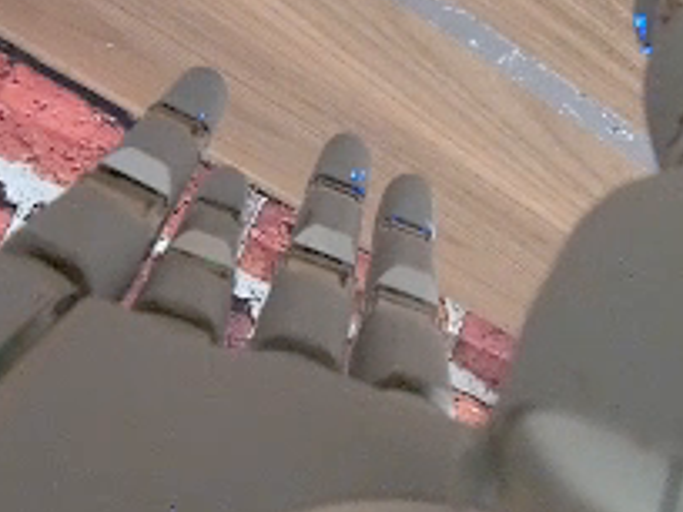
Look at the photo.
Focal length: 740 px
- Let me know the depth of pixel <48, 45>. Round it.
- ~47 cm.
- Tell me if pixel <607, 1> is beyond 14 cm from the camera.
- Yes.
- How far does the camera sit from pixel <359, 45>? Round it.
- ~35 cm.
